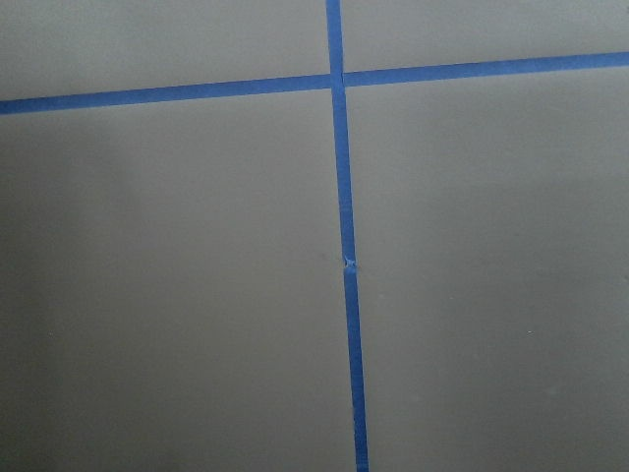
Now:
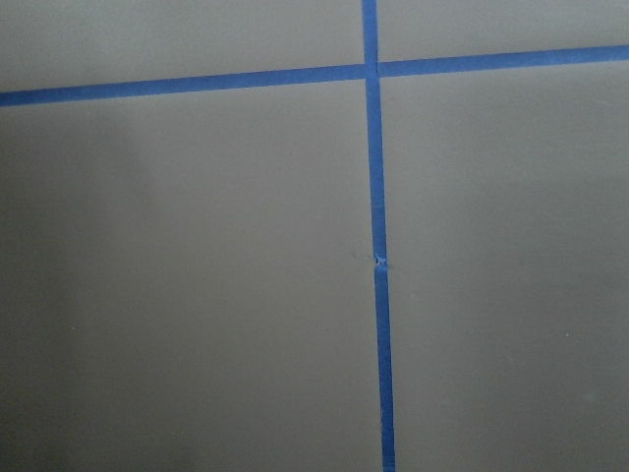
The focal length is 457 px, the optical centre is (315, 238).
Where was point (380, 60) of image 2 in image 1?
[345, 70]
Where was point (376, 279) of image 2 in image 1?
[346, 281]
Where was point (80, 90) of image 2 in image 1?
[55, 101]
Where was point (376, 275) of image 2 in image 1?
[346, 277]
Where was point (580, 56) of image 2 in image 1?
[534, 66]
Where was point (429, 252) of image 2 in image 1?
[396, 253]
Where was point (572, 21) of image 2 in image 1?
[525, 32]
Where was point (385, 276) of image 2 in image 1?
[354, 278]
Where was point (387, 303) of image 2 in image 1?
[357, 303]
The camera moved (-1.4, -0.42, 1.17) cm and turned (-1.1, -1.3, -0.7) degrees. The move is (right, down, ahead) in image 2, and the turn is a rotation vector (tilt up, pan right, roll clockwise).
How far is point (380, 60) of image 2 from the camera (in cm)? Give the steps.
Match in image 1: (345, 70)
Lens distortion: small
Without the rotation = (345, 70) rotated by (1.1, 1.3, 0.7) degrees = (358, 60)
Shift in x = 358 - 380 = -22 px
Pixels from centre = 358 - 315 = 43 px
Depth = (focal length * move right - pixels from centre * move ahead) / shift = (457 * (-1.4) - 43 * 1.17) / (-22) = (-639.8 - 50.31) / (-22) = -690.11 / (-22) = 31.4 cm
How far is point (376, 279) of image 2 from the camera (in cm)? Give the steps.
Match in image 1: (346, 281)
Lens distortion: small
Without the rotation = (346, 281) rotated by (1.1, 1.3, 0.7) degrees = (356, 273)
Shift in x = 356 - 376 = -20 px
Pixels from centre = 356 - 315 = 41 px
Depth = (focal length * move right - pixels from centre * move ahead) / shift = (457 * (-1.4) - 41 * 1.17) / (-20) = (-639.8 - 47.97) / (-20) = -687.77 / (-20) = 34.4 cm
